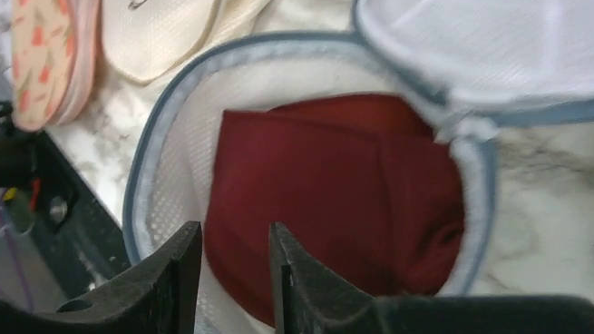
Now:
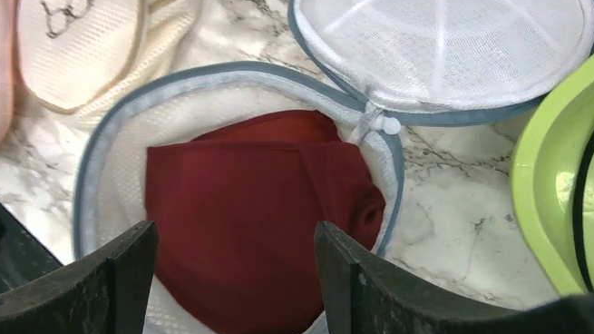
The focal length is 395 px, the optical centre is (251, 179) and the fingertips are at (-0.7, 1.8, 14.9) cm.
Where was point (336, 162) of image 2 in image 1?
[418, 164]
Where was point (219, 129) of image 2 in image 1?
[298, 102]
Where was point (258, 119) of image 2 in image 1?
[340, 98]
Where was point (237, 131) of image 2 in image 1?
[315, 107]
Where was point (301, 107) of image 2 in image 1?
[387, 92]
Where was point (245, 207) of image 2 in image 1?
[313, 192]
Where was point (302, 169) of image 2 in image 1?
[379, 164]
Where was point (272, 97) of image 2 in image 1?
[354, 76]
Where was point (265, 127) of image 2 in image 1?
[346, 108]
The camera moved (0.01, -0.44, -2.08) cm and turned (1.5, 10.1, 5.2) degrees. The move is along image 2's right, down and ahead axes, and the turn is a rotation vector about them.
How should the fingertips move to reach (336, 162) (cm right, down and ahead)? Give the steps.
In image 1: (418, 164)
Lens distortion: too large to triangulate
Depth ≈ 19.5 cm
Right of the camera = (x - centre x) · depth / focal length = (336 - 251) · 19.5 / 395 = 4.2 cm
Down from the camera = (y - centre y) · depth / focal length = (162 - 179) · 19.5 / 395 = -0.8 cm
Offset = (right, down, depth) - fingertips = (4.2, -0.8, 19.5) - (-0.7, 1.8, 14.9) = (4.9, -2.6, 4.6) cm
Between the fingers? no
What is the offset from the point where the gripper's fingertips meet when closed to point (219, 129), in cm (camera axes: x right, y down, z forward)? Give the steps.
In image 1: (298, 102)
Lens distortion: too large to triangulate
Depth ≈ 23.3 cm
Right of the camera = (x - centre x) · depth / focal length = (219 - 251) · 23.3 / 395 = -1.9 cm
Down from the camera = (y - centre y) · depth / focal length = (129 - 179) · 23.3 / 395 = -2.9 cm
Offset = (right, down, depth) - fingertips = (-1.9, -2.9, 23.3) - (-0.7, 1.8, 14.9) = (-1.2, -4.7, 8.4) cm
Between the fingers? no
